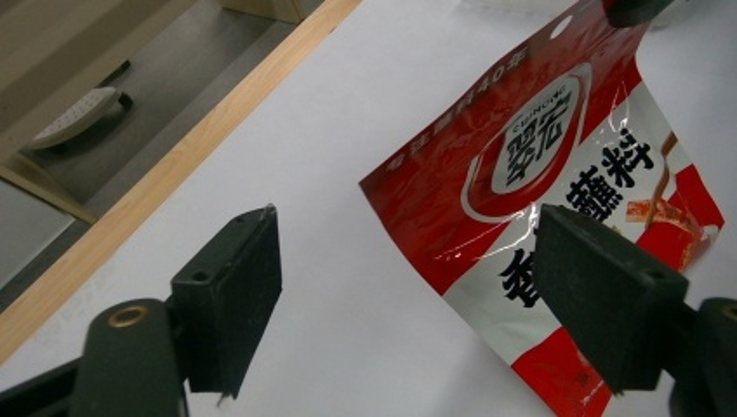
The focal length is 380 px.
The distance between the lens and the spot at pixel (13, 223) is 112 centimetres.
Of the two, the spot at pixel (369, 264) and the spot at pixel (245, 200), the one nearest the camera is the spot at pixel (369, 264).
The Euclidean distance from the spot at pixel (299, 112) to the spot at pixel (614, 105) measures 30 centimetres.
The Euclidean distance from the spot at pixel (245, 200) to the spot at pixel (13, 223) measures 121 centimetres.
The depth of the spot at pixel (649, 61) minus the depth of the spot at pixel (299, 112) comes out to -8 centimetres.
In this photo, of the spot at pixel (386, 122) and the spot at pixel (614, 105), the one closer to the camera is the spot at pixel (614, 105).
